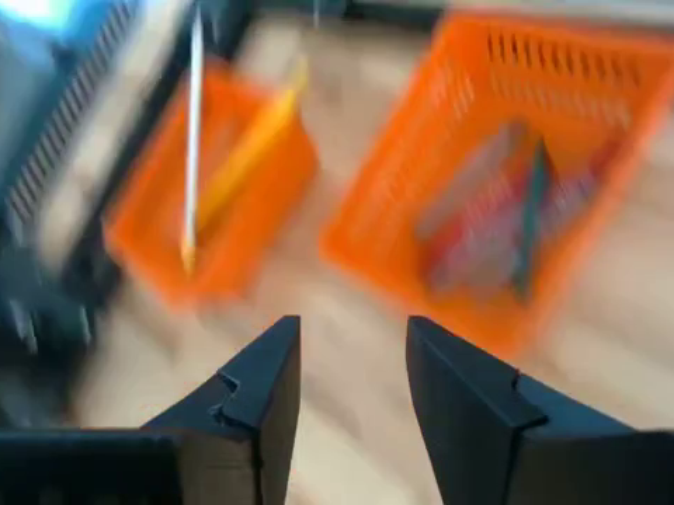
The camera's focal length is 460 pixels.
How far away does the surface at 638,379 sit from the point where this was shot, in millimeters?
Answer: Roughly 210 mm
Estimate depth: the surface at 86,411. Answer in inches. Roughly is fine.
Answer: Roughly 15 in
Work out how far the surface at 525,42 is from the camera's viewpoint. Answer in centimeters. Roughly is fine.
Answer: Roughly 23 cm
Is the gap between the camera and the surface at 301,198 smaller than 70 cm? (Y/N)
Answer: Y
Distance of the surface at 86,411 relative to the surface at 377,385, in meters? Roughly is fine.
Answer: Roughly 0.28 m
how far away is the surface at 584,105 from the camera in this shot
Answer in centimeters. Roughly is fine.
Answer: Roughly 24 cm
